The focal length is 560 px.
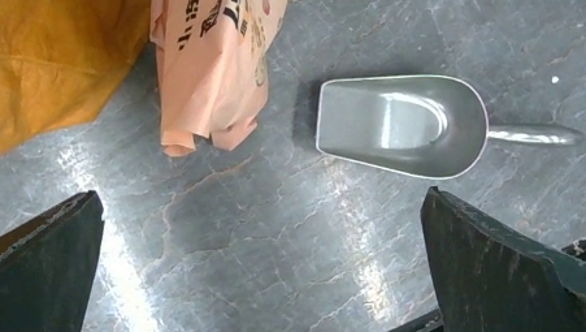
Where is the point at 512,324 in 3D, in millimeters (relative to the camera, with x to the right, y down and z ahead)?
(37, 27, 99)

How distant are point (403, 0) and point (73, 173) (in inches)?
11.71

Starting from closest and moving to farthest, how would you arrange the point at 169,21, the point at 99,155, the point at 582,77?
the point at 169,21
the point at 99,155
the point at 582,77

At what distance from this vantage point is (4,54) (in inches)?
12.21

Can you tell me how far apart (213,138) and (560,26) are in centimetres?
33.0

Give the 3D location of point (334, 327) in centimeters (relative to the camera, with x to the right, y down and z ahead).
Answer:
(3.4, 13.4, 48.1)

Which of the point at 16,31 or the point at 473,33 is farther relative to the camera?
the point at 473,33

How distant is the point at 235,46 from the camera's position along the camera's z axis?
242mm

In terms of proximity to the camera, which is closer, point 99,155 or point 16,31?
point 16,31

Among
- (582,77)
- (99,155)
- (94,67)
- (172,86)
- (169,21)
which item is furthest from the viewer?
(582,77)

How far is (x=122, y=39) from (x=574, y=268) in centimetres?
35.2

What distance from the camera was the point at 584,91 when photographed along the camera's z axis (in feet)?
1.71

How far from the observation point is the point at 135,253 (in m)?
0.43

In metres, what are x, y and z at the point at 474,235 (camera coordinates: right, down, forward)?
(0.036, 0.014, 0.115)

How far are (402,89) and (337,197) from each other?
105 mm

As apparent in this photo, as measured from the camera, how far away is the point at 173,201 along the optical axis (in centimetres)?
43.3

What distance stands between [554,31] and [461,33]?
0.09 metres

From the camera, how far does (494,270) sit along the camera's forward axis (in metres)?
0.11

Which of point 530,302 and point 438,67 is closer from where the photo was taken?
point 530,302

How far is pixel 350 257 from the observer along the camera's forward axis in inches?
18.80

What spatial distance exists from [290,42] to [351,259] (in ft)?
0.61

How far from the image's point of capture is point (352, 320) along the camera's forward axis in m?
0.48

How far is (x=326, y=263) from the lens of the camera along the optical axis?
0.47 m
